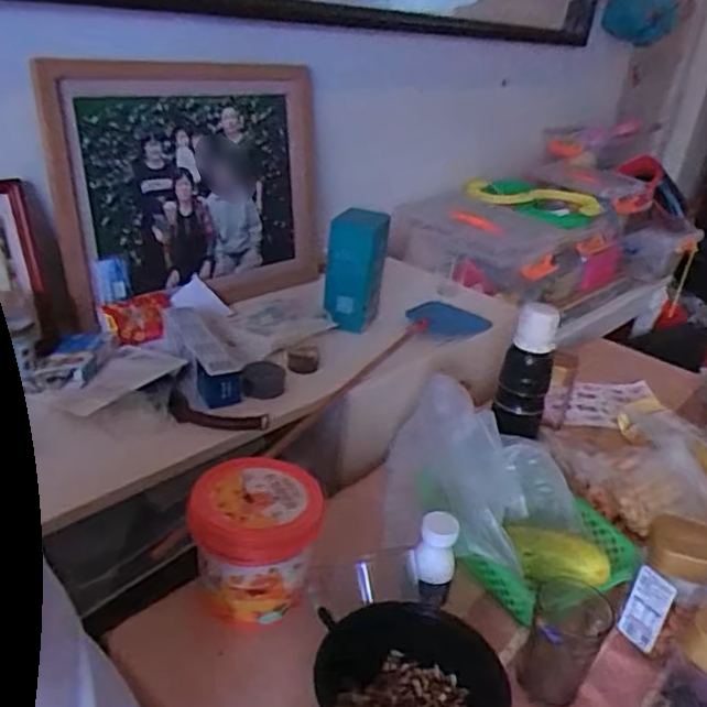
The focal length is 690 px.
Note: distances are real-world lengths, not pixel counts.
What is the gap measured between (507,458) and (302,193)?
0.65 meters

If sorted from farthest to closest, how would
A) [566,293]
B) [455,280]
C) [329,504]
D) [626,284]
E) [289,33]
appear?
1. [626,284]
2. [566,293]
3. [455,280]
4. [289,33]
5. [329,504]

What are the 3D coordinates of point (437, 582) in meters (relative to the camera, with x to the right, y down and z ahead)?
(0.090, 0.244, 0.739)

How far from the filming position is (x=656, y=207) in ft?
5.87

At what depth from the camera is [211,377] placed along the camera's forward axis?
884 millimetres

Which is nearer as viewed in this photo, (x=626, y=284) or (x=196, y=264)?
(x=196, y=264)

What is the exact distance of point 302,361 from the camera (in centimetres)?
102.3

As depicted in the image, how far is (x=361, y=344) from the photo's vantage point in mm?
1083

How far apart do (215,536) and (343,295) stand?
534 mm

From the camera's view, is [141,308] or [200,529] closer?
[200,529]

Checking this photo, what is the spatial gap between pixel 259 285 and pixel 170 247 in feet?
0.60

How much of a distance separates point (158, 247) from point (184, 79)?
0.820 ft

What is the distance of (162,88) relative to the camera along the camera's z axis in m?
0.99

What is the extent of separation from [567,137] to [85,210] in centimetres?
134.1

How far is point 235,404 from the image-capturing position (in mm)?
901

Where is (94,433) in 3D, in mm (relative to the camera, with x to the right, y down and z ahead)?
(-291, 90, 776)

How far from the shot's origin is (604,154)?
6.114ft

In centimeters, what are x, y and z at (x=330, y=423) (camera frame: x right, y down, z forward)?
(-3.6, 11.0, 108.9)

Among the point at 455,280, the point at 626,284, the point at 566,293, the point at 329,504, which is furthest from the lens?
the point at 626,284

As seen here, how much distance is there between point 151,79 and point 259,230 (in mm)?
312

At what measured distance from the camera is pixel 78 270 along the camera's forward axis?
3.225ft

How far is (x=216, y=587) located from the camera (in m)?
0.69

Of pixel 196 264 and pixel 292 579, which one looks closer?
pixel 292 579
